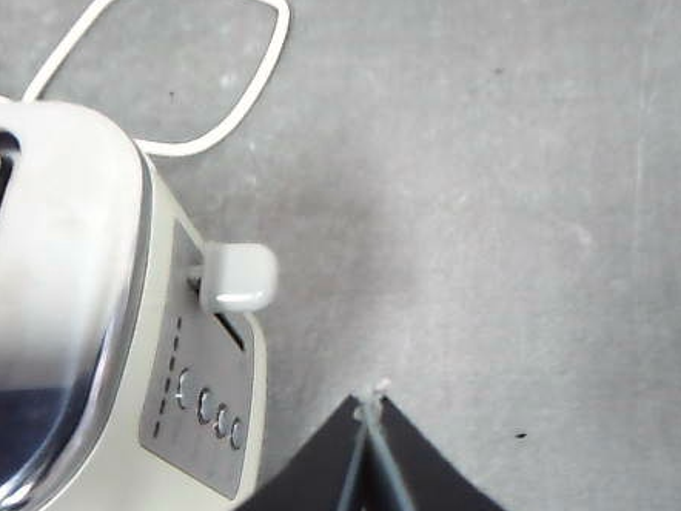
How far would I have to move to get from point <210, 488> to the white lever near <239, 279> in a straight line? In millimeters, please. 89 millimetres
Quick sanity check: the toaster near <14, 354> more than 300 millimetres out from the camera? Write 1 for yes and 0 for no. 0
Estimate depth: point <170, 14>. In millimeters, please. 546 millimetres
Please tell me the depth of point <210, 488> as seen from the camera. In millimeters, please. 282 millimetres
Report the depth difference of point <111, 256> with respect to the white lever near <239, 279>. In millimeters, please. -42 millimetres
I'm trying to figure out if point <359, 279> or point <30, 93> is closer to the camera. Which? Point <359, 279>
